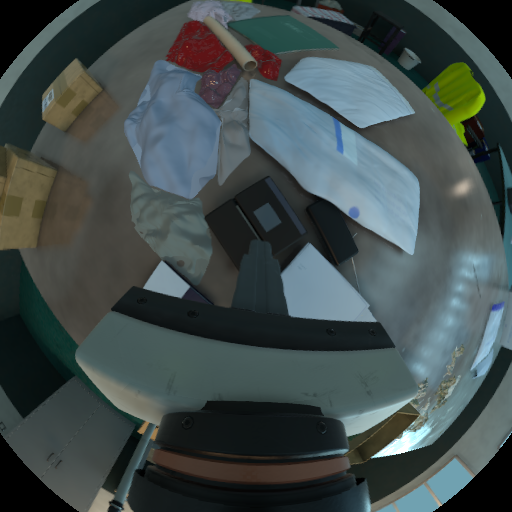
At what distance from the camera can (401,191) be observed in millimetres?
246

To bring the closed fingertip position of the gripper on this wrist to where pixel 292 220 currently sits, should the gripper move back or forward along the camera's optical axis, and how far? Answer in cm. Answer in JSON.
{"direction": "forward", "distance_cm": 3.7}

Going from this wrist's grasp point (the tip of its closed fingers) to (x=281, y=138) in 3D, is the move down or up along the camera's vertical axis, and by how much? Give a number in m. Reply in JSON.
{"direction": "up", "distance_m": 0.166}

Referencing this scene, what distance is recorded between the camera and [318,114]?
238 mm

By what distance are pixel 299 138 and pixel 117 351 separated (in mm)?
300

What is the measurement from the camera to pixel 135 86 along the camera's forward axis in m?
0.242

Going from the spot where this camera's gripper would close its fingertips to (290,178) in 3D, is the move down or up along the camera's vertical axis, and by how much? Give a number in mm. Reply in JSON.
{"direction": "up", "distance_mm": 115}

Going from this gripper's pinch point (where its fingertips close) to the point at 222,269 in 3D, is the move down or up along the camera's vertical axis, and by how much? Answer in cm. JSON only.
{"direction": "down", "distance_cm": 2.6}

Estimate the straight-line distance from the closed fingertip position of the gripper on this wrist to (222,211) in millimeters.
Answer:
79

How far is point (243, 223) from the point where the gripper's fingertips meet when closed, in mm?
55

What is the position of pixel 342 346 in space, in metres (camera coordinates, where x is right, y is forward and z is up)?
(0.035, 0.065, -0.037)

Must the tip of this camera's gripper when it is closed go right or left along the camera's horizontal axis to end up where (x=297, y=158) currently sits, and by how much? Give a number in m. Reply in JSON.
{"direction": "right", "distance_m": 0.056}

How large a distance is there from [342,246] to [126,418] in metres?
2.577

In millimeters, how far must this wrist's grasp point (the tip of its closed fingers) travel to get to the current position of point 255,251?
38

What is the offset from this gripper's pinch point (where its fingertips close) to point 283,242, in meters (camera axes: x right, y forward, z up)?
(0.033, 0.039, 0.012)

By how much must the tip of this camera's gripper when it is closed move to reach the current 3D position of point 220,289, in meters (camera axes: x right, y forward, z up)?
(-0.058, 0.073, -0.057)

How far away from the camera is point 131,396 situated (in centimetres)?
3.6

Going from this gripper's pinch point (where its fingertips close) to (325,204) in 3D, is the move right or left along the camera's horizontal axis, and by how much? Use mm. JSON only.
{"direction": "right", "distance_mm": 100}

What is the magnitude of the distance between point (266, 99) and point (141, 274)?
0.363m

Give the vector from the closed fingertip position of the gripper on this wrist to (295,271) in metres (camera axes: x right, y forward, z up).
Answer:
(0.051, 0.045, -0.027)
